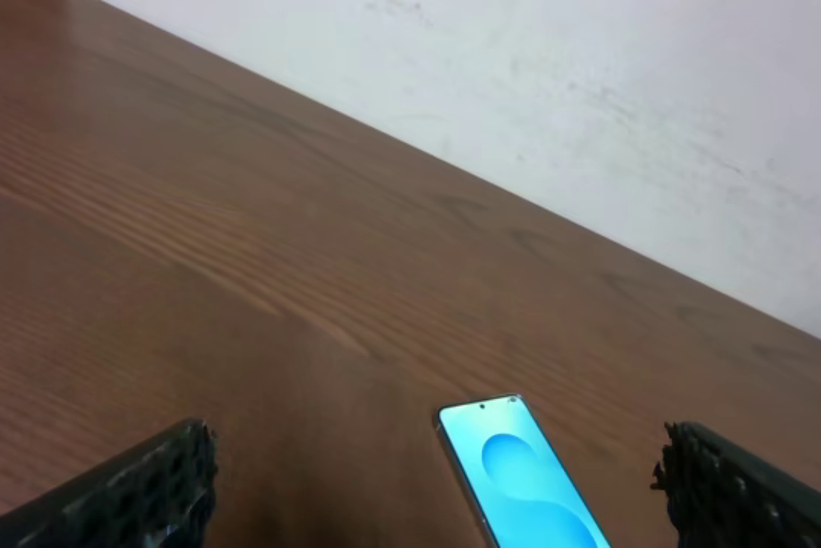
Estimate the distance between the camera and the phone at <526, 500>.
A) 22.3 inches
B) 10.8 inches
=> B
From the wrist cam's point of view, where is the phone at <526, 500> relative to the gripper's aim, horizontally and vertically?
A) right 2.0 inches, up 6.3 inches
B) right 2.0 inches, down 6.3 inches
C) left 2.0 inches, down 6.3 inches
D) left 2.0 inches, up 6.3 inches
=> B
